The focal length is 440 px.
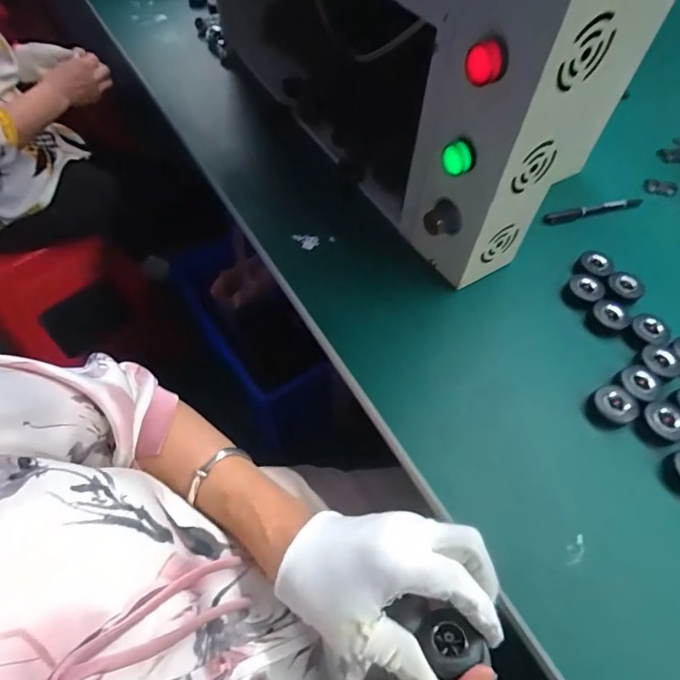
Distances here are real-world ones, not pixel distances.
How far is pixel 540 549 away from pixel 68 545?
0.466 m

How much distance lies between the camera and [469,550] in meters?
0.277

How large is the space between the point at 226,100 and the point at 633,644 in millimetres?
800

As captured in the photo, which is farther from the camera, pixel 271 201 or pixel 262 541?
pixel 271 201

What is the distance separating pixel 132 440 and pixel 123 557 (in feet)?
0.414

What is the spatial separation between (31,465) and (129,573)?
8.0 centimetres

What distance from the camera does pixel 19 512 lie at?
22.3 centimetres

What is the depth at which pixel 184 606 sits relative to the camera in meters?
0.263

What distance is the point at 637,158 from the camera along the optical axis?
803mm

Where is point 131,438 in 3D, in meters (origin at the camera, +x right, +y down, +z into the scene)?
(-0.171, 0.081, 0.357)

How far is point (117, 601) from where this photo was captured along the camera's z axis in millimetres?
231

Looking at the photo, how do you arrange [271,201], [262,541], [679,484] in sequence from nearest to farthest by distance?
[262,541]
[679,484]
[271,201]

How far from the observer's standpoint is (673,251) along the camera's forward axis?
585 mm

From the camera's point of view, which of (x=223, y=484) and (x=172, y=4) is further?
(x=172, y=4)

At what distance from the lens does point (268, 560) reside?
304 mm

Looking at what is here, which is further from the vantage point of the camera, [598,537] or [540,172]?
[598,537]

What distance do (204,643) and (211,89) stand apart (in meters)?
0.687

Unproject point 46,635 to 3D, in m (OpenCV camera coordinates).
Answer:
(-0.131, 0.132, 0.194)

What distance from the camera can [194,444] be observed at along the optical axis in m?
0.362

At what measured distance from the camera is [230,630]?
0.299 meters

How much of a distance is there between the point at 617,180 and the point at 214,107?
2.439ft

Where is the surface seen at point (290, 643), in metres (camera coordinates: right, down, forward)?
(-0.035, 0.215, 0.309)

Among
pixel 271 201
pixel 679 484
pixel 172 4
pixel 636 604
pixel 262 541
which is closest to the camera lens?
pixel 262 541
